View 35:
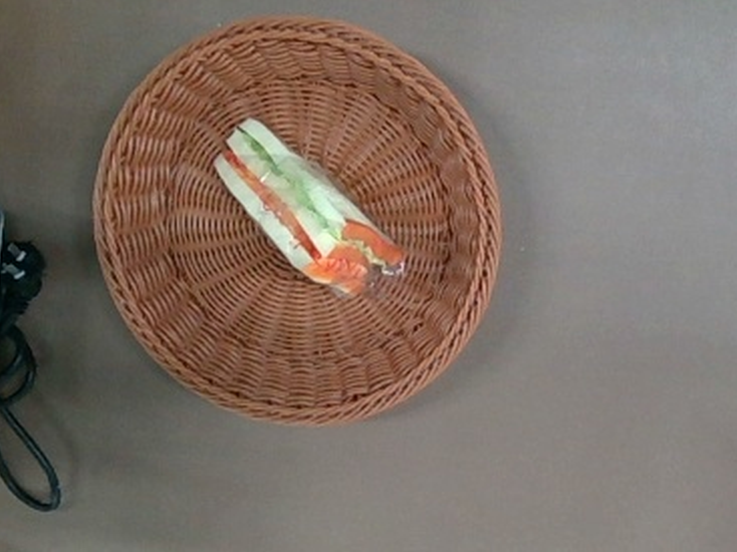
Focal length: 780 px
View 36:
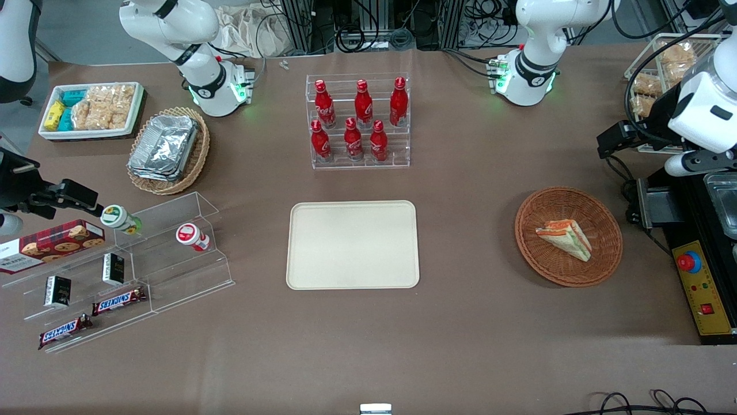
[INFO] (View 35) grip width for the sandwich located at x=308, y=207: 5.3 cm.
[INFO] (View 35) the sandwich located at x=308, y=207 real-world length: 14.4 cm.
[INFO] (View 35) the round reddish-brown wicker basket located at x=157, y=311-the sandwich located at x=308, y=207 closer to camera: The sandwich.
